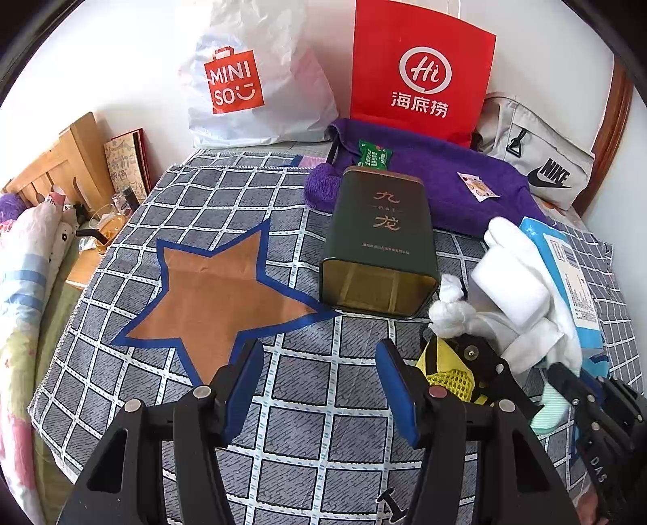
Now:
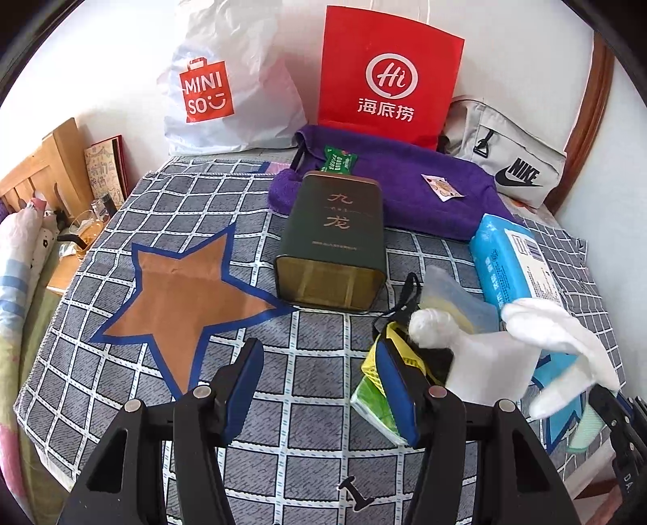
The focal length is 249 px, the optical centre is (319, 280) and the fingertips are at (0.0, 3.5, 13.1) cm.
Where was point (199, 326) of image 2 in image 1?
[233, 331]
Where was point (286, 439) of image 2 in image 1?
[326, 452]
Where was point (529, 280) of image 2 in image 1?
[567, 288]
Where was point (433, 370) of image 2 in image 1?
[478, 382]
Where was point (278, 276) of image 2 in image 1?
[322, 279]
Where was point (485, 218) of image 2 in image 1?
[524, 222]
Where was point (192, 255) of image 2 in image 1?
[223, 252]
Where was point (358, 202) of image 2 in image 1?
[405, 201]
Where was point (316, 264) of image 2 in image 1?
[360, 267]
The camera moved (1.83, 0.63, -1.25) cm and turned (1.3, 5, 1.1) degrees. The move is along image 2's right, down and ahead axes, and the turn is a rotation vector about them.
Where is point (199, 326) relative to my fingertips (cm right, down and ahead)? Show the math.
Same point in image 1: (233, 331)
Lens distortion: too large to triangulate
Depth ≈ 18.8 cm
Right of the camera ≈ -10.0 cm
Down from the camera ≈ 3.8 cm
From the fingertips = (right, down, depth) - fingertips = (-10.0, 3.8, 18.8) - (0.0, 3.5, 13.1) = (-10.0, 0.3, 5.7) cm
Would closing now pinch that exact spot? no
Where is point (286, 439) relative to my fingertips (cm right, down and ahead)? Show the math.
Same point in image 1: (326, 452)
Lens distortion: too large to triangulate
Depth ≈ 14.6 cm
Right of the camera ≈ -2.3 cm
Down from the camera ≈ 11.0 cm
From the fingertips = (right, down, depth) - fingertips = (-2.3, 11.0, 14.6) - (0.0, 3.5, 13.1) = (-2.3, 7.5, 1.5) cm
Would closing now pinch that exact spot? no
